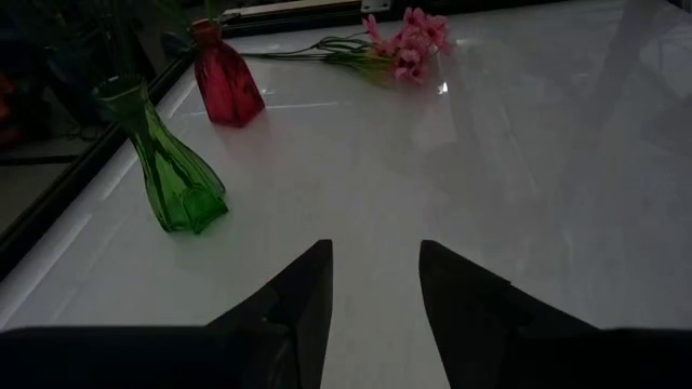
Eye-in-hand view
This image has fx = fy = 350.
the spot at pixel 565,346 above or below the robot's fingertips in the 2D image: Below.
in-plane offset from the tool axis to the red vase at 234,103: 142mm left and 21mm up.
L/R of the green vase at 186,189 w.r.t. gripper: Left.
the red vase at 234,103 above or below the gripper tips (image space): Above.
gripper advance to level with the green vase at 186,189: 177mm.
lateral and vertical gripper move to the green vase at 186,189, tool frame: 145mm left and 37mm down.
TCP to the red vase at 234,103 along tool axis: 314mm.
